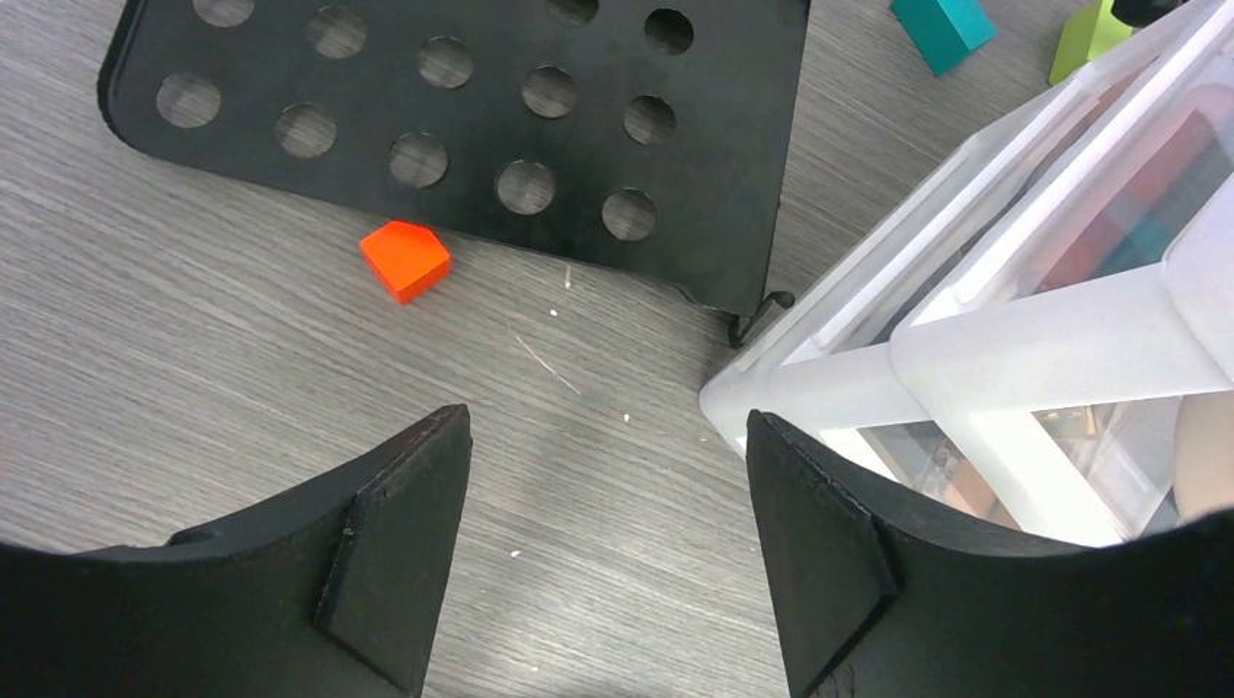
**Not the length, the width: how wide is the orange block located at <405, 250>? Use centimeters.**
2.6 centimeters

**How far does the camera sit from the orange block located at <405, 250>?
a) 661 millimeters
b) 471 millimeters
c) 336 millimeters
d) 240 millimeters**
d)

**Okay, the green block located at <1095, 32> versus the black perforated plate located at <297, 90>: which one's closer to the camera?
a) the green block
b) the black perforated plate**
b)

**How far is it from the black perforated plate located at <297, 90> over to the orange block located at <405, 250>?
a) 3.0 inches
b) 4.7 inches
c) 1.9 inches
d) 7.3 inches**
a)

